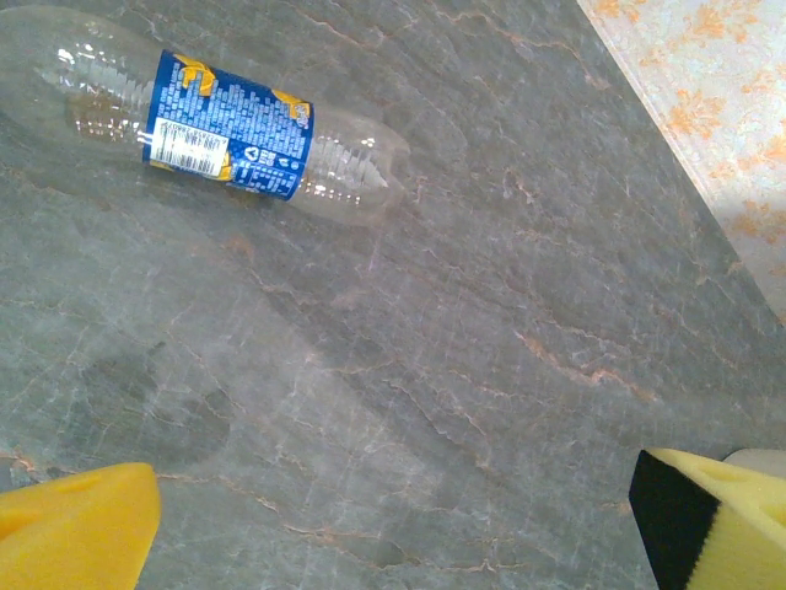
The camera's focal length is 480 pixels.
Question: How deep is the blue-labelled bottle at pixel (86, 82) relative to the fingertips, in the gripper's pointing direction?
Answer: About 17 centimetres.

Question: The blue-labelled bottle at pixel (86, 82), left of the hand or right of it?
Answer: Left.

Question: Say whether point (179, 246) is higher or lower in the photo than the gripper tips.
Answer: Higher.

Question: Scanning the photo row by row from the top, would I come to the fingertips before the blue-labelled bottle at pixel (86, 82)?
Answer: No.

